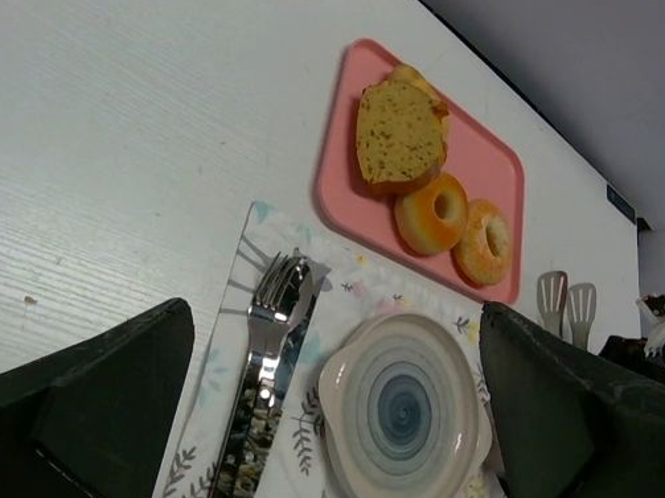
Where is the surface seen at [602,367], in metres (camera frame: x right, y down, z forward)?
(0.049, 0.022, 0.092)

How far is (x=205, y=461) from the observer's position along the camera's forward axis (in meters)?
0.36

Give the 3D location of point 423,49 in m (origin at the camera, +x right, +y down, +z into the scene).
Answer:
(0.111, -0.243, 0.628)

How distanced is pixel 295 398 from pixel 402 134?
0.26 m

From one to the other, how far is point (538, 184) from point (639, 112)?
0.19 m

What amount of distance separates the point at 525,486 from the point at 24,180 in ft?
1.13

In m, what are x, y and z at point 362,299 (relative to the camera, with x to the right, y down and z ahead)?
(0.029, 0.047, 0.484)

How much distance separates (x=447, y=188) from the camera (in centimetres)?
53.7

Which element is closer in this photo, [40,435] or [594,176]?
[40,435]

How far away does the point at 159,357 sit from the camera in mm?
125

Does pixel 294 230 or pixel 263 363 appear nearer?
pixel 263 363

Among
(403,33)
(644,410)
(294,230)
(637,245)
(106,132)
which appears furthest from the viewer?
(637,245)

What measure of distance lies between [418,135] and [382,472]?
1.011 ft

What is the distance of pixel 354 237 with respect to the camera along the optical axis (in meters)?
0.50

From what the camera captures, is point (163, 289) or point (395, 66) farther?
point (395, 66)

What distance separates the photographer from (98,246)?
355 mm

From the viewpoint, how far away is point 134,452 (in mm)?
111

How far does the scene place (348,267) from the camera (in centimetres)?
48.2

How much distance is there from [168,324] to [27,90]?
29.9 centimetres

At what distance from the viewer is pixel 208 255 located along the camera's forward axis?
40.2 centimetres

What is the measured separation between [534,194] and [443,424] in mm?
377

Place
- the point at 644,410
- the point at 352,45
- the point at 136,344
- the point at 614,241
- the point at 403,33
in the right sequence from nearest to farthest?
the point at 644,410, the point at 136,344, the point at 352,45, the point at 403,33, the point at 614,241

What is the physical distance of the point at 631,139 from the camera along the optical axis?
793 mm
